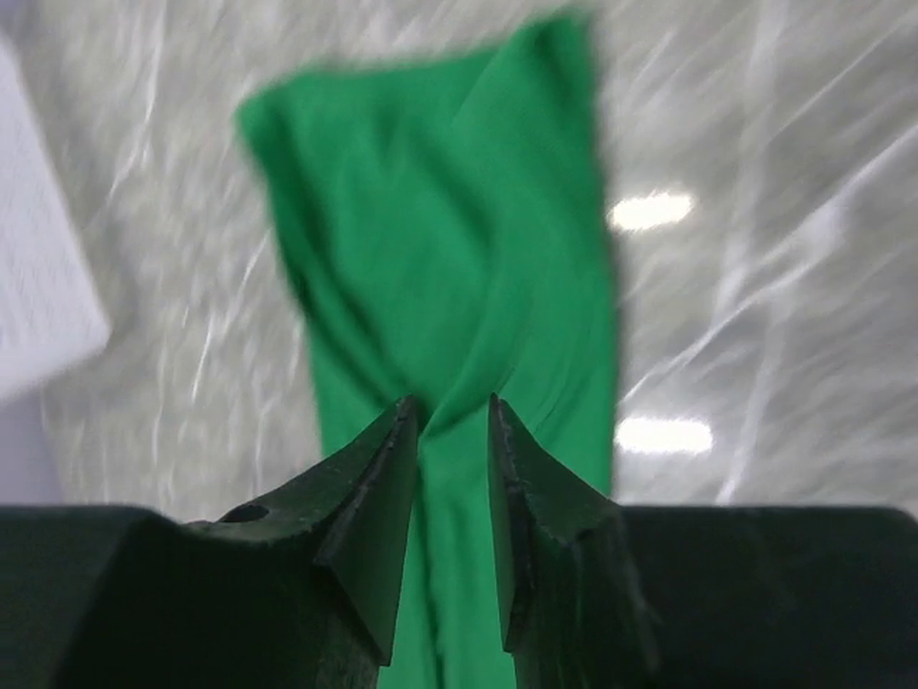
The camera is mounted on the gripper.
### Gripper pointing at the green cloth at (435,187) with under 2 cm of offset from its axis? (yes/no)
No.

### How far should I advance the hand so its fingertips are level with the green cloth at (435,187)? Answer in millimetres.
152 mm.

